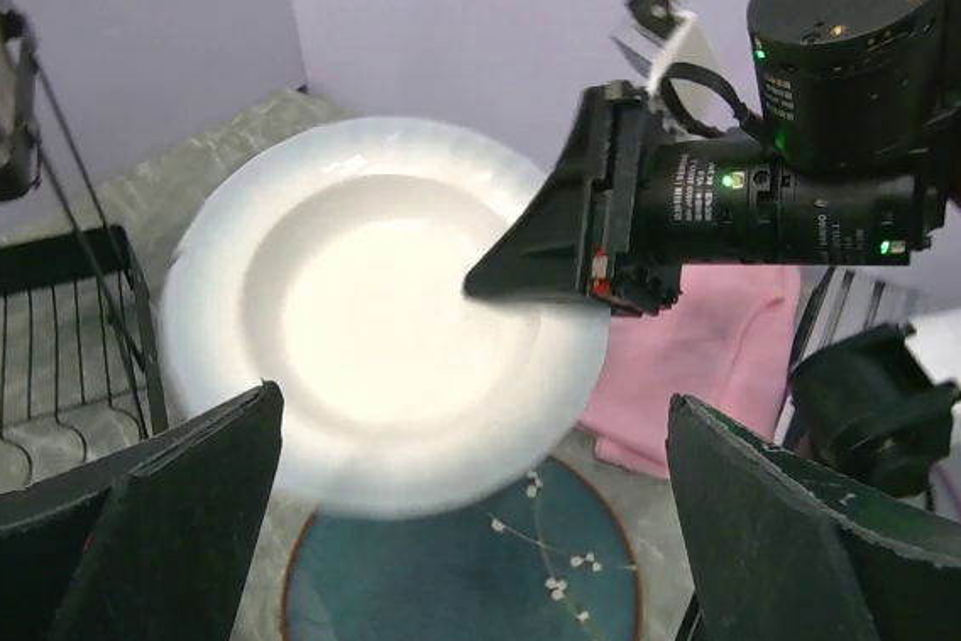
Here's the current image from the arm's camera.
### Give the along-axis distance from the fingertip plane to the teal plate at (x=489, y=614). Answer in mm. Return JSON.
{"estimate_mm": 41}

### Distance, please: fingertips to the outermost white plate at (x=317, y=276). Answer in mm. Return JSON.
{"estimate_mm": 217}

